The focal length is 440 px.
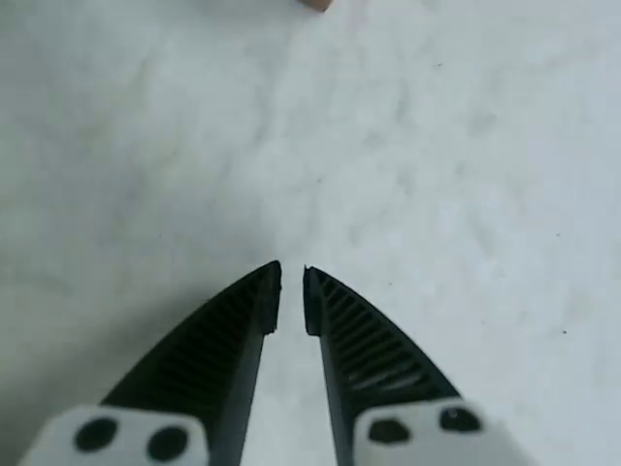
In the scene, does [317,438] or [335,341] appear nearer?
[335,341]

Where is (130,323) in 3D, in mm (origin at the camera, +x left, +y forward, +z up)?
(54, 137, -30)

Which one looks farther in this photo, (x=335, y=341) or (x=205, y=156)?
(x=205, y=156)

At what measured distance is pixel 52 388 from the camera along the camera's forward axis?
0.429 ft

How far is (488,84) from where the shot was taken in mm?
176

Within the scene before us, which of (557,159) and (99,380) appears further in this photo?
(557,159)

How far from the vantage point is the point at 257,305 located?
0.381 feet

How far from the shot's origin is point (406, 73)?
169 mm

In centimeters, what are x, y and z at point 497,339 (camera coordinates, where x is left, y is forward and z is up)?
(-7.1, 16.4, -4.2)

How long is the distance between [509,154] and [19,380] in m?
0.185

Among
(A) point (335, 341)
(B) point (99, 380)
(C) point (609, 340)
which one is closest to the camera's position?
(A) point (335, 341)

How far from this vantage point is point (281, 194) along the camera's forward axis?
15.3cm

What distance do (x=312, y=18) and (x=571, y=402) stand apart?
173 millimetres

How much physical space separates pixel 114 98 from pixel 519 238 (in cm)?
15.5

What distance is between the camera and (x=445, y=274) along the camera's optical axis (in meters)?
0.162

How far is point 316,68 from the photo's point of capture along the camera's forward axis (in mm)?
161

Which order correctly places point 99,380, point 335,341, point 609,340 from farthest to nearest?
point 609,340 > point 99,380 > point 335,341

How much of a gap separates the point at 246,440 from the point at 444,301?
0.083m

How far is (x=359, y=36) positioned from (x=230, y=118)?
59 millimetres

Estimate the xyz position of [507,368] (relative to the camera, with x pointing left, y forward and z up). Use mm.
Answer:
(-75, 163, -52)

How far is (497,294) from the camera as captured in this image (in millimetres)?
166

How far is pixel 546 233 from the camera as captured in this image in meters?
0.174

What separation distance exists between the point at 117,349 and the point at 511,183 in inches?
6.03
